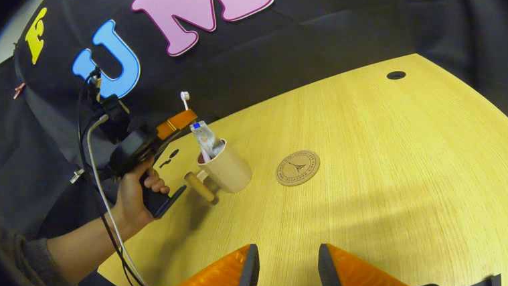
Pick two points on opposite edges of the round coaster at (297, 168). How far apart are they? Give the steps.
True size ≈ 9.0 cm
Opposite edges: (276, 178), (319, 157)
Apparent size = √((319 - 276)² + (178 - 157)²) = 48 px
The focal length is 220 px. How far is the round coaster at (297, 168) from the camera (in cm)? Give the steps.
Depth = focal length · true size / apparent size = 220 · 9.0 / 48 = 41.2 cm
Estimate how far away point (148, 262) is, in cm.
36.4
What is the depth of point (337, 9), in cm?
45.1
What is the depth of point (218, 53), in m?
0.568
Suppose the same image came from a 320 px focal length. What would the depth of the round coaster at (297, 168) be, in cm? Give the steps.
Depth = focal length · true size / apparent size = 320 · 9.0 / 48 = 60.0 cm
